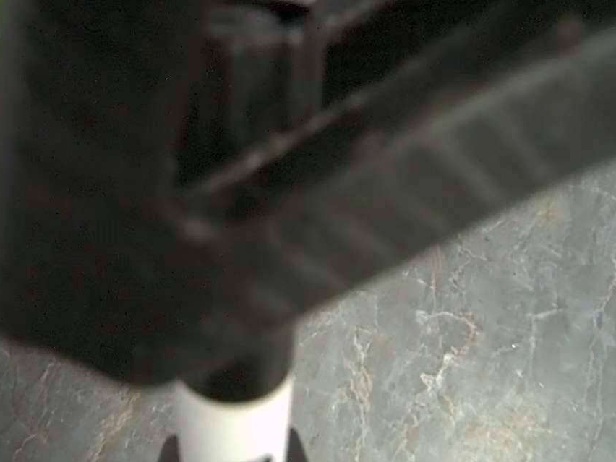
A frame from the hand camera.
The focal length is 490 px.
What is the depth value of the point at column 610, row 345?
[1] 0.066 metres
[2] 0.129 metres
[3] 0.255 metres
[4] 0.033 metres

3

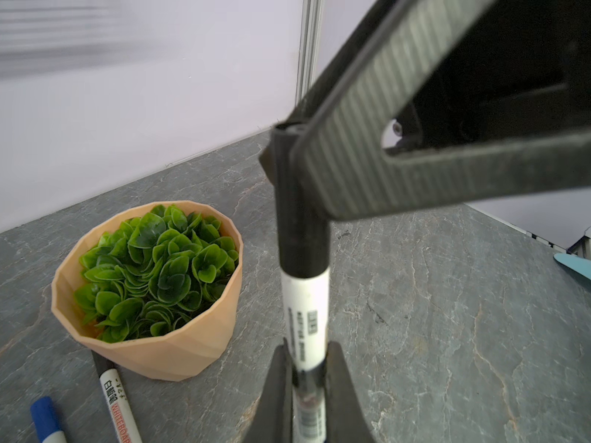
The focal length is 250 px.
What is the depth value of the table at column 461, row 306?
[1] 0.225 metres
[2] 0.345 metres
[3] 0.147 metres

2

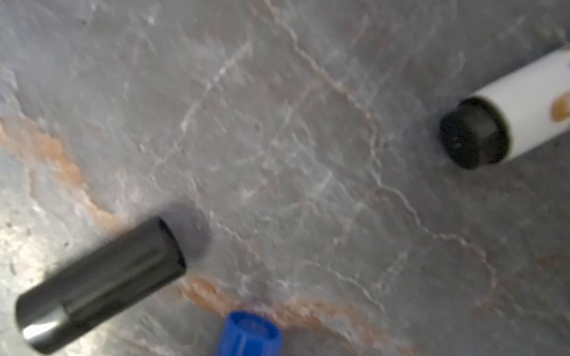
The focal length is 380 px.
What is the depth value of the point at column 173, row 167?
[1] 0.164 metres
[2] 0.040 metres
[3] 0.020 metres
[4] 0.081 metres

4

